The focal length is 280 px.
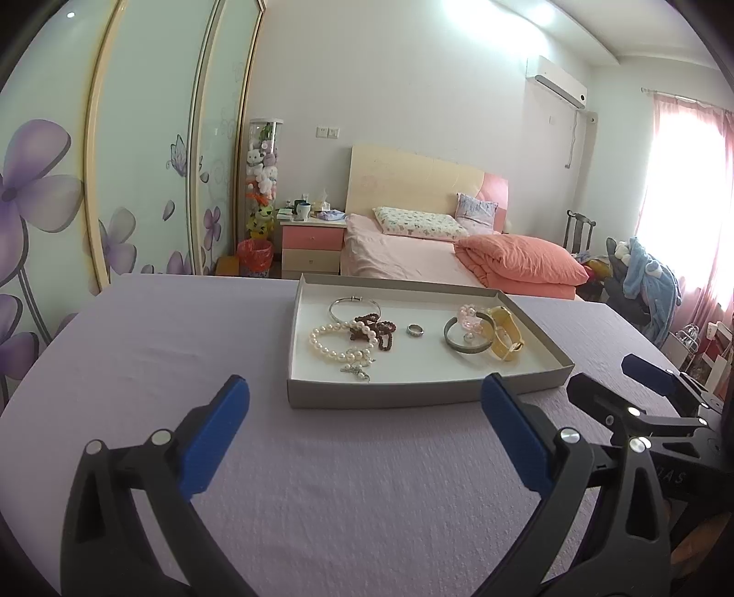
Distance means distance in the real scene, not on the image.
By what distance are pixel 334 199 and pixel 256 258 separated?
814mm

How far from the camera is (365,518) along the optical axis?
0.148 metres

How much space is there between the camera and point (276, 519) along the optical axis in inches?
5.39

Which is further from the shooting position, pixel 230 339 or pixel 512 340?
pixel 512 340

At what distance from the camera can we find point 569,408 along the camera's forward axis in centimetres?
25.3

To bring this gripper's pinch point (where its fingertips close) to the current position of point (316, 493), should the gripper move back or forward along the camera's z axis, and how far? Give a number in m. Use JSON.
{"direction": "forward", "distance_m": 0.030}

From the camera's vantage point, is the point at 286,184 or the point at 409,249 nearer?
the point at 409,249

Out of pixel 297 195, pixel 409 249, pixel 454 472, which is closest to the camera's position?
pixel 454 472

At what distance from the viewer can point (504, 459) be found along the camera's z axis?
19.7 cm

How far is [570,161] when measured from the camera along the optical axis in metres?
2.301

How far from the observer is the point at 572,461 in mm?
52

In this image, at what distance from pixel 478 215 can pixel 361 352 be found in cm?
229.0

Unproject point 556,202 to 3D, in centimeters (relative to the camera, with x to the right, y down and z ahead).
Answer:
(216.7, -110.1, 252.3)

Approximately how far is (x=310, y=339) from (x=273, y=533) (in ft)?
0.678

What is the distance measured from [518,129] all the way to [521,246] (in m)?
1.699

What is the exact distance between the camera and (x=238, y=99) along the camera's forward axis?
151.6 cm

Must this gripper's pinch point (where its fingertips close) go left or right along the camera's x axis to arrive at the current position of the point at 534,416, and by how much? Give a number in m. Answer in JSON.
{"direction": "right", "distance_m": 0.055}

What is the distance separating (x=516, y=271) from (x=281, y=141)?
1.878 m

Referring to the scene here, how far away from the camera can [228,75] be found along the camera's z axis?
120.2cm

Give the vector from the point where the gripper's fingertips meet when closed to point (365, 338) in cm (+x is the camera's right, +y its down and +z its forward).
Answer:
(0.0, 1.1, 19.8)

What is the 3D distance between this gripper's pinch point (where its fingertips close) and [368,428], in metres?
0.117

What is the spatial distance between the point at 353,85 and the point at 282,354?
7.464 ft

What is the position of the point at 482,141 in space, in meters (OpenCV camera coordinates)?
(1.061, -1.437, 2.114)

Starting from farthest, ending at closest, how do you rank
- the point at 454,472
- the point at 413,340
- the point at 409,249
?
the point at 409,249
the point at 413,340
the point at 454,472

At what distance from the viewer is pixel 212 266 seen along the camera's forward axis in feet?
5.274

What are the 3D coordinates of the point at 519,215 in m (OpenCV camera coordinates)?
(1.595, -0.878, 2.520)

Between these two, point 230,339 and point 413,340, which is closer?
point 230,339
